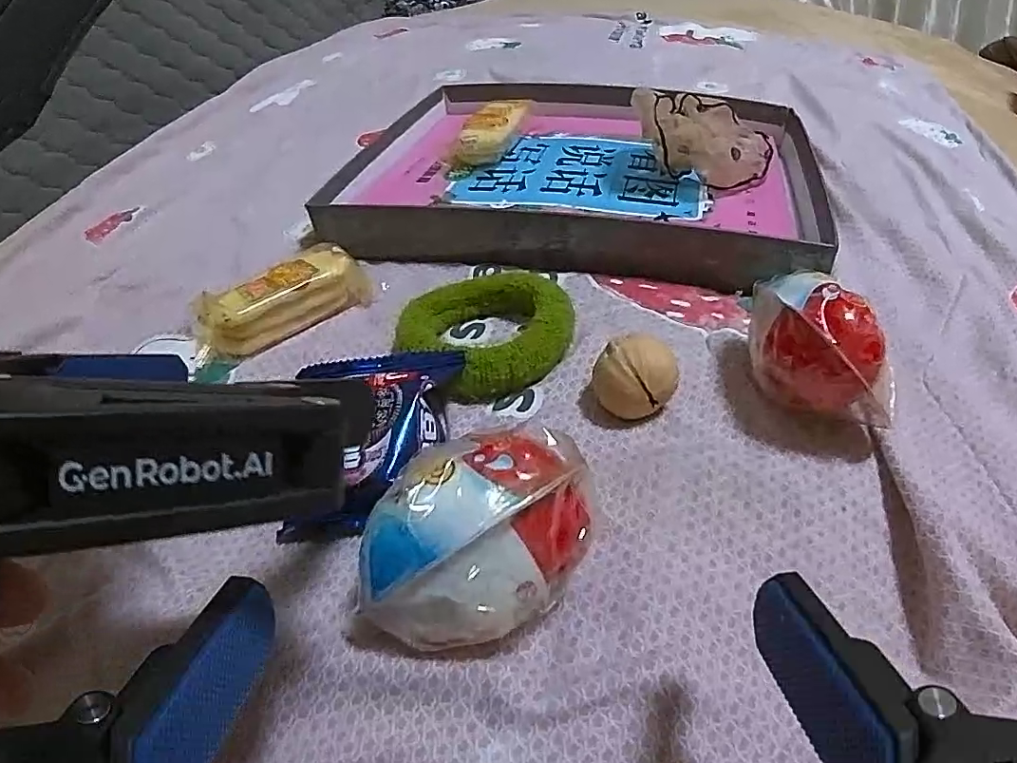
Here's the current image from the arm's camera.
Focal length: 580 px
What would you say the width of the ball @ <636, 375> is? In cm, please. about 3.0 cm
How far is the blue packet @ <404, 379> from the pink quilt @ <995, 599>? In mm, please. about 220 mm
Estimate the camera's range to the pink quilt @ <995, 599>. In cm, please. about 13.4 cm
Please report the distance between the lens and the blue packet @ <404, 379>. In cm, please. about 20.6 cm
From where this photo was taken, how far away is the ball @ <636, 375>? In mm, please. about 202 mm
